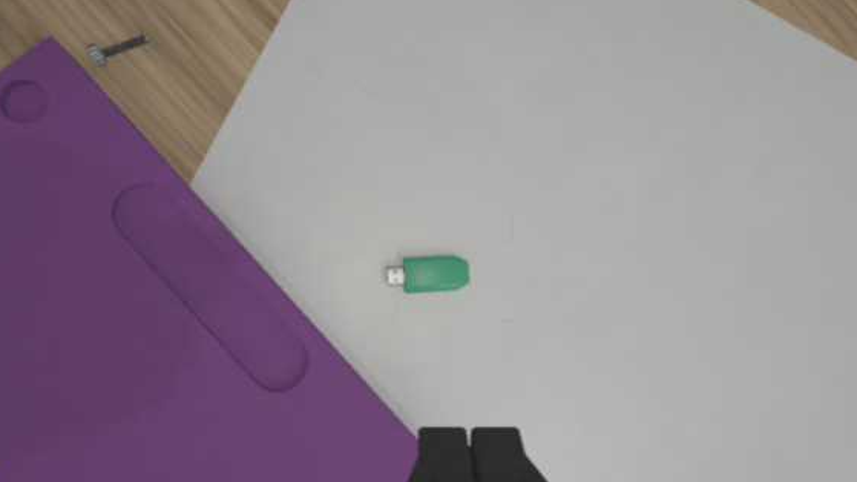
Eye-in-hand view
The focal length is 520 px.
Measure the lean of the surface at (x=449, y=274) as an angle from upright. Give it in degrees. 89
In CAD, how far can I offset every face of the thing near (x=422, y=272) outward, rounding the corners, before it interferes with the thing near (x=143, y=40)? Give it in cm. 13.3
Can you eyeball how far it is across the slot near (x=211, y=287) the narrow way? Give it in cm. 2.2
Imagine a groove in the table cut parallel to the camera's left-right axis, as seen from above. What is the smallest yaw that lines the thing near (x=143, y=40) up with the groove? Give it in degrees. 25
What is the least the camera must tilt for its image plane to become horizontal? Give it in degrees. 13
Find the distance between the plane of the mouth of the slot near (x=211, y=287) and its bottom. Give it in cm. 0.4
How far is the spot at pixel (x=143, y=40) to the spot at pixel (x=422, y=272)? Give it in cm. 14.7
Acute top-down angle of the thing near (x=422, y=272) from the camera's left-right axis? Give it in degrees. 4
